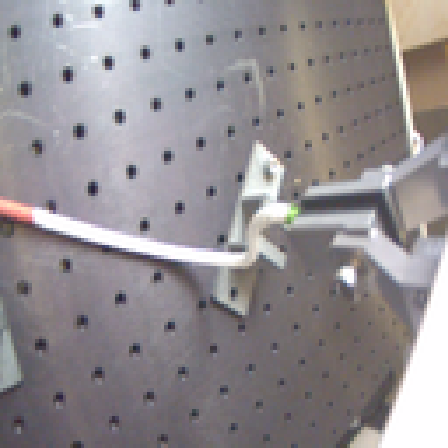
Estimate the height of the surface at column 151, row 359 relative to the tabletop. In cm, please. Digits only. 0
